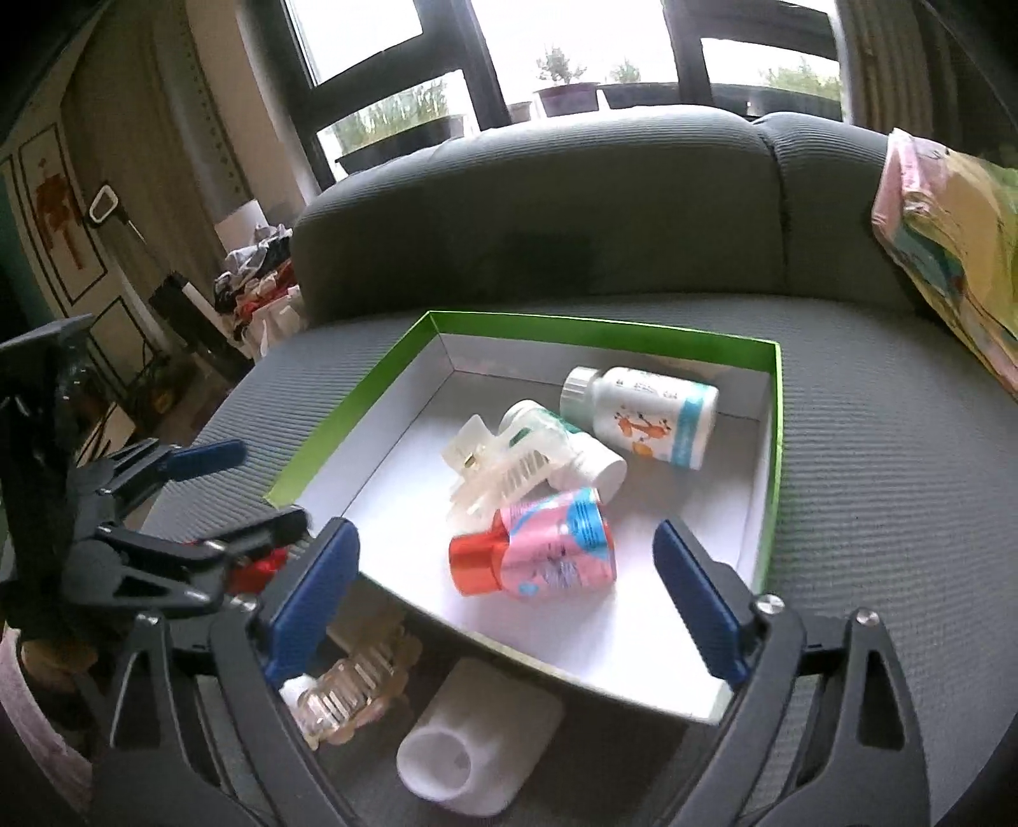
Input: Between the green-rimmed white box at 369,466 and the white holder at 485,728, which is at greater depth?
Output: The green-rimmed white box
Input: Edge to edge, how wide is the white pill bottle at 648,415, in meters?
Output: Approx. 0.048 m
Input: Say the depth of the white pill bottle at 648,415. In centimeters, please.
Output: Approx. 21.3 cm
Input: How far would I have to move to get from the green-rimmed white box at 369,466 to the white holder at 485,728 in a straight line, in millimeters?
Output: Approx. 217 mm
